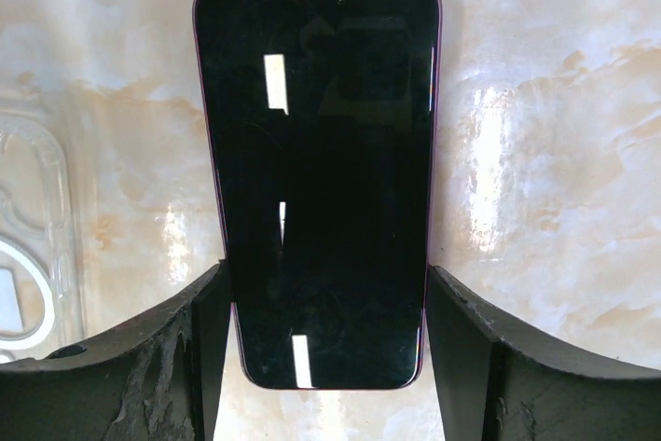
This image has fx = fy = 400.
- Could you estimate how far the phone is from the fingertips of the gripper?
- 3.7 cm.
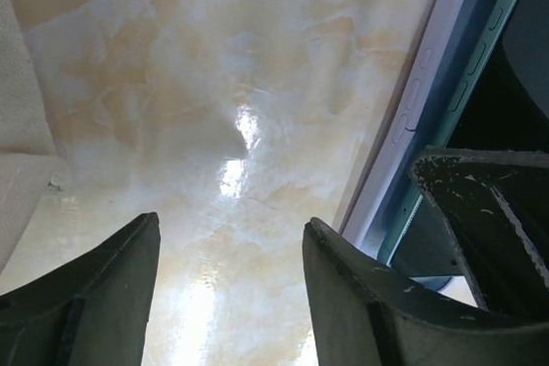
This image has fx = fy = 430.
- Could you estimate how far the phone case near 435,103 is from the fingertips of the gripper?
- 9.6 cm.
